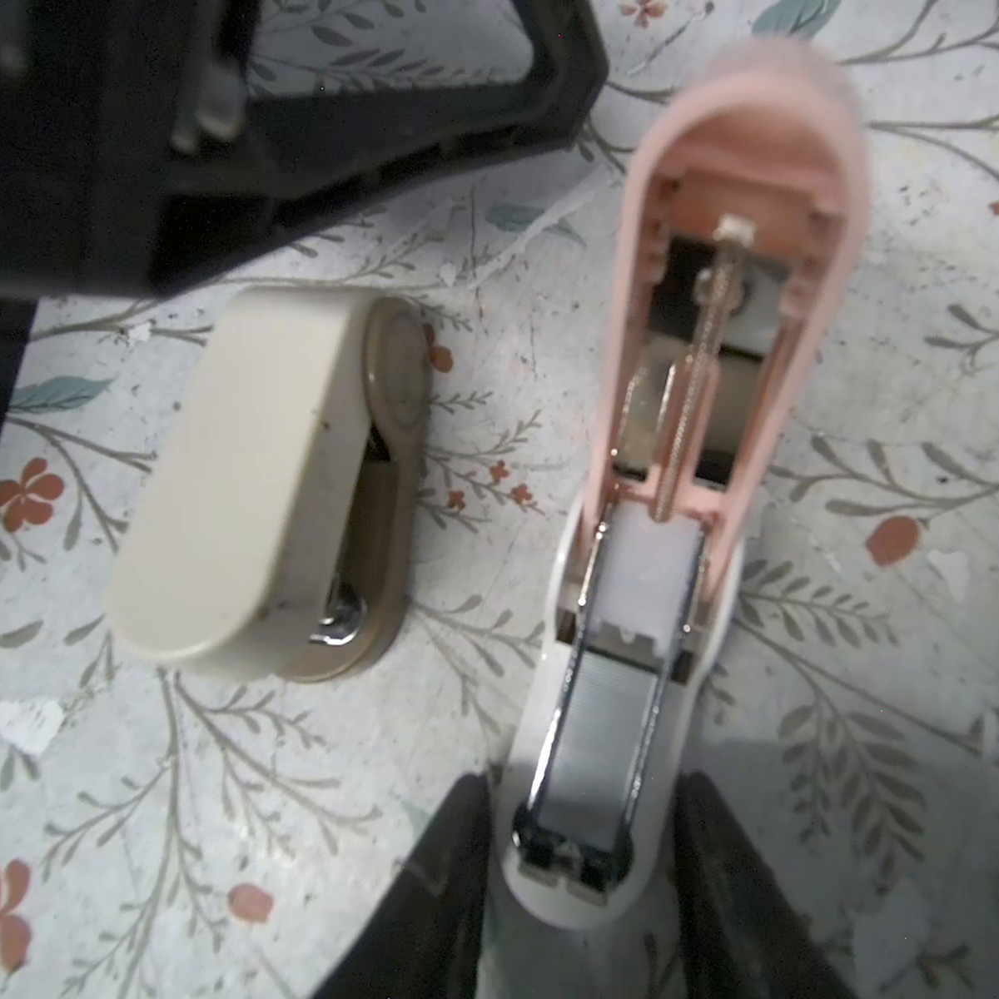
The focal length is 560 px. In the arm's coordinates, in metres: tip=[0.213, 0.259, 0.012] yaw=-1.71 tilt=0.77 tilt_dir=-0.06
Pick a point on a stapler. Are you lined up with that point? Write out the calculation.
Stapler: pixel (259, 574)
Spot straight below the gripper: (575, 805)
Gap right in the picture ~ -0.039 m
Gap up in the picture ~ 0.032 m
Picture right, in the arm's axes = (cos(yaw), sin(yaw)) = (cos(-1.71), sin(-1.71)) = (-0.139, -0.990)
Picture up, in the arm's axes = (-sin(yaw), cos(yaw)) = (0.990, -0.139)
Move = gap right * picture right + gap up * picture up = -0.039 * (-0.139, -0.990) + 0.032 * (0.990, -0.139) = (0.037, 0.034) m
Goal = tip + move = (0.213, 0.259) + (0.037, 0.034) = (0.250, 0.293) m
Length of the move = sqrt(0.037**2 + 0.034**2) = 0.050 m
Lined up (within 0.02 m)? 0.050 >= 0.02, so no
